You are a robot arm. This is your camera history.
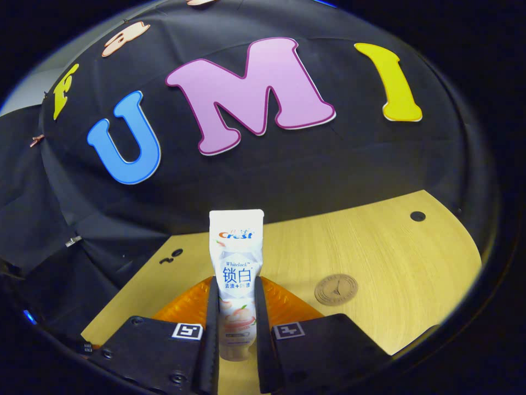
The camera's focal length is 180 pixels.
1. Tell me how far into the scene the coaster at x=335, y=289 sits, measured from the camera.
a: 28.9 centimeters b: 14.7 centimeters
a
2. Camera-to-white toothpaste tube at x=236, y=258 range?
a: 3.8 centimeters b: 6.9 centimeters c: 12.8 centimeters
c
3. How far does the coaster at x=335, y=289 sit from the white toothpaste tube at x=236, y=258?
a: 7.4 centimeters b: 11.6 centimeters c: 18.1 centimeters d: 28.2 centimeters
d
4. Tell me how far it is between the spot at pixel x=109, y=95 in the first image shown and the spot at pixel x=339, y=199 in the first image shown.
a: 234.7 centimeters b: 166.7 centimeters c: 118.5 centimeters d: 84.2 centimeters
d
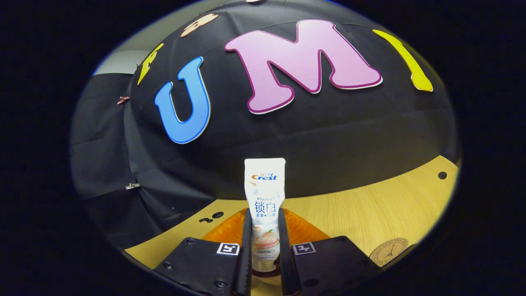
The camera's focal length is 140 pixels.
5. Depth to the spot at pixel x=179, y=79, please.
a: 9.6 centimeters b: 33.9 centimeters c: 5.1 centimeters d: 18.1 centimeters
b
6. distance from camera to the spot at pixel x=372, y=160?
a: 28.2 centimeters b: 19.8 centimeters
a
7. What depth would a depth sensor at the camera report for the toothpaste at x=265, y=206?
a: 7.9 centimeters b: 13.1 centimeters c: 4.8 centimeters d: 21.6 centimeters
b
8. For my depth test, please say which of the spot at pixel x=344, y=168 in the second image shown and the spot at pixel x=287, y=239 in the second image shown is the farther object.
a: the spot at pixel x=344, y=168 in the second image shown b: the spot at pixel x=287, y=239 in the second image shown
a
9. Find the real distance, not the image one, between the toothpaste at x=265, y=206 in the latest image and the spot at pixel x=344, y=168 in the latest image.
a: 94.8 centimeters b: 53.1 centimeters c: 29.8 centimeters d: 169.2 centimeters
c
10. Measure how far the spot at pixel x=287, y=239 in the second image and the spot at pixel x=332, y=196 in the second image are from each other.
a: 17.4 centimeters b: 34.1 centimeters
b
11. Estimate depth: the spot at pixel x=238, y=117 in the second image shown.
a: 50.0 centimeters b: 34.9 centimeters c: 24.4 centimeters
b
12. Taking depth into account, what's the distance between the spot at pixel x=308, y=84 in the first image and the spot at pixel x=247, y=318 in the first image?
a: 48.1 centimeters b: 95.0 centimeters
a
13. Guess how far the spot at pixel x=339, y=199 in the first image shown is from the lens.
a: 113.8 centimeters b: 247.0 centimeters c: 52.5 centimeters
c
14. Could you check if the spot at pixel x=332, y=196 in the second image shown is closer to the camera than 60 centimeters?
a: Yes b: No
a
